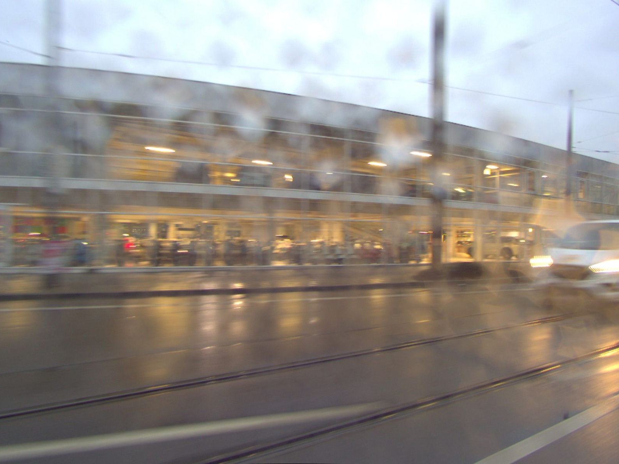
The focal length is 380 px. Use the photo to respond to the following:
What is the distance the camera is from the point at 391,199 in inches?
714

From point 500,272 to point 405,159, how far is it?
11448 millimetres

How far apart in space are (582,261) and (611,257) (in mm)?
529

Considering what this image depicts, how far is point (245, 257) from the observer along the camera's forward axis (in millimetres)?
15518

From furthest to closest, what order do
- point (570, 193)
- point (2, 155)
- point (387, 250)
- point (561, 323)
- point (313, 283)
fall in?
point (570, 193) > point (387, 250) > point (2, 155) > point (313, 283) > point (561, 323)

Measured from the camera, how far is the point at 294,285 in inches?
441

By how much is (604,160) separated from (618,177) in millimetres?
3243

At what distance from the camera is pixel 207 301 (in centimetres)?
1473

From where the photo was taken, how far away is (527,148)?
23.7 m

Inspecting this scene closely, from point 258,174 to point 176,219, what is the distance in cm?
428

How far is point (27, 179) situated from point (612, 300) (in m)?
17.5

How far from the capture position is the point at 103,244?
14.6m

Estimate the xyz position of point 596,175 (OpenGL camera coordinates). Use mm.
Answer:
(21100, 3972, -28911)

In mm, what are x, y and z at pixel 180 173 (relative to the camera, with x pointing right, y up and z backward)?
(-4990, 2150, -14512)

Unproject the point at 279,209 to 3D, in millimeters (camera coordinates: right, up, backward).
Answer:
(-1548, 1096, -19235)

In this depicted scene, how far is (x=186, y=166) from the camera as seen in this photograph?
14.7m

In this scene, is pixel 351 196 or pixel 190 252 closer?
pixel 190 252

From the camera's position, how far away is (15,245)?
13844mm

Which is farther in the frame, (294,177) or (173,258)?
(294,177)

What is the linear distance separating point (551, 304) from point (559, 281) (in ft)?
1.89

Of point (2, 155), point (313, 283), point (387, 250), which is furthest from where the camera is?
point (387, 250)

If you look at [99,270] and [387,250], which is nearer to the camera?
[99,270]

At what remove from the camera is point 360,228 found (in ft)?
96.3
